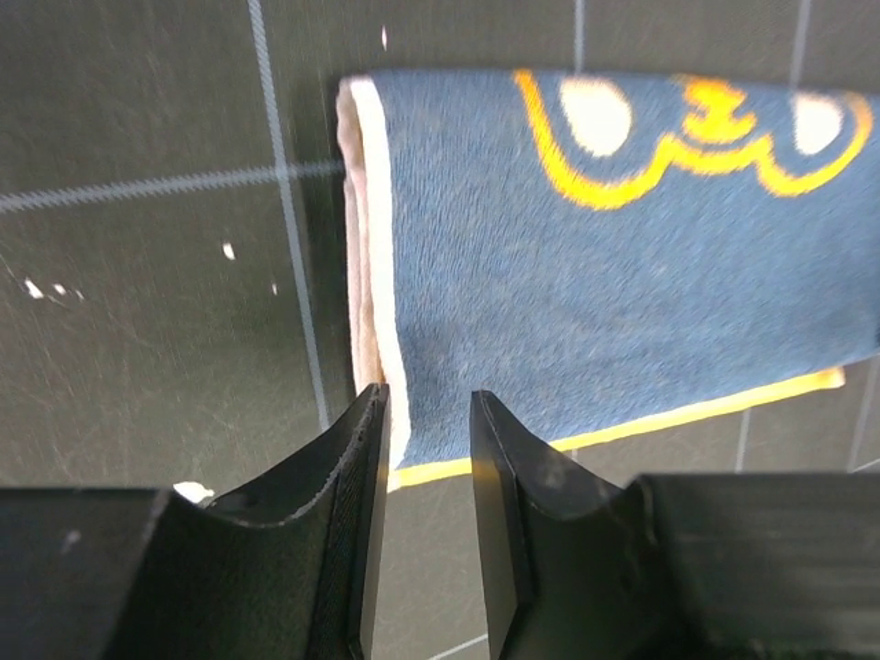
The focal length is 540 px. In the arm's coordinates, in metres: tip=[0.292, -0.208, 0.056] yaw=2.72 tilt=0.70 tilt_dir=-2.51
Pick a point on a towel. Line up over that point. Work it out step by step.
Towel: at (607, 250)
Going straight down, the gripper lands at: (408, 379)
Offset right in the image ≈ 0.074 m
Offset up in the image ≈ 0.034 m
Image right, in the arm's axes = (cos(yaw), sin(yaw)) = (cos(2.72), sin(2.72)) = (-0.912, 0.409)
Image up, in the arm's axes = (-sin(yaw), cos(yaw)) = (-0.409, -0.912)
Move = offset right · image right + offset up · image up = 0.074 · (-0.912, 0.409) + 0.034 · (-0.409, -0.912) = (-0.081, -0.001) m
Target = tip + move = (0.292, -0.208) + (-0.081, -0.001) = (0.211, -0.209) m
Length of the move = √((-0.081)² + (-0.001)²) = 0.081 m
Lined up to begin with (within 0.02 m)? 0.081 ≥ 0.02, so no
